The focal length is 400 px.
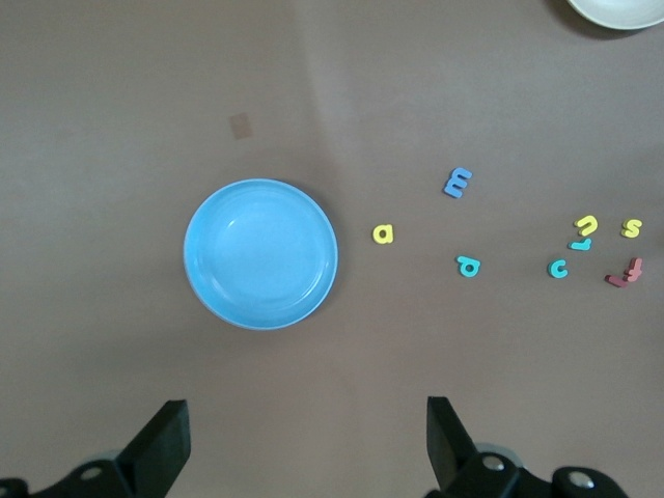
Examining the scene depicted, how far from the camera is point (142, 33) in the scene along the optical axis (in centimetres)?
48.5

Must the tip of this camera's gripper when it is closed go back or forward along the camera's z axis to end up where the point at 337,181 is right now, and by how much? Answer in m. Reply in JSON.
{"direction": "forward", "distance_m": 0.359}

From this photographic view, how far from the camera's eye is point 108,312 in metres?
0.555

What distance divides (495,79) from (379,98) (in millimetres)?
147

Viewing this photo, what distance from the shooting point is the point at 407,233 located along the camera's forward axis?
53.7 centimetres

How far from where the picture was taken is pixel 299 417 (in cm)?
58.9

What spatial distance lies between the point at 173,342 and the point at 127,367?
80 millimetres

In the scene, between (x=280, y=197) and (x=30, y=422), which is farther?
(x=30, y=422)

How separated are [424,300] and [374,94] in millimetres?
279

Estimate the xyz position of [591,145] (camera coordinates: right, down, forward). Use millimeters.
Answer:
(332, -139, 515)

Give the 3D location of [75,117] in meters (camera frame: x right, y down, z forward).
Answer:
(-0.329, -0.172, 0.504)

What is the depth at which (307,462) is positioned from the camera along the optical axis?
0.604m

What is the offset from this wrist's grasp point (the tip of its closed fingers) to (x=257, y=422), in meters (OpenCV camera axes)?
(-0.104, 0.187, 0.426)

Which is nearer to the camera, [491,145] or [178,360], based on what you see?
[491,145]

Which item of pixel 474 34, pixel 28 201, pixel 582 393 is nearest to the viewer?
pixel 474 34

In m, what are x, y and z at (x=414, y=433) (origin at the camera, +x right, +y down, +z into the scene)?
(0.118, 0.267, 0.595)

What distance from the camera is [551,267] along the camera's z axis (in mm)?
543

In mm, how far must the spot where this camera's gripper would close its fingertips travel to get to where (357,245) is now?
385

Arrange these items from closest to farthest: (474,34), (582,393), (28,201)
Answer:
(474,34) < (28,201) < (582,393)

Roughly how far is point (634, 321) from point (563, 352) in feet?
0.347

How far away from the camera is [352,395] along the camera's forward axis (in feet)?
1.911

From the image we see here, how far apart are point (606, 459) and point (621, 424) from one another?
0.060 meters

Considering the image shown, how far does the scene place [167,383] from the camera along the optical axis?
1.892 ft

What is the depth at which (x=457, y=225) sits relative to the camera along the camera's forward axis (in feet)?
1.756

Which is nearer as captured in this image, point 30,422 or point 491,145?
point 491,145

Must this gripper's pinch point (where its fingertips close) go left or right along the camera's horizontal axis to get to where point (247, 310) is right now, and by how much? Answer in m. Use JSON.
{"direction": "left", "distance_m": 0.109}

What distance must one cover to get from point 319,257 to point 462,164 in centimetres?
22.3
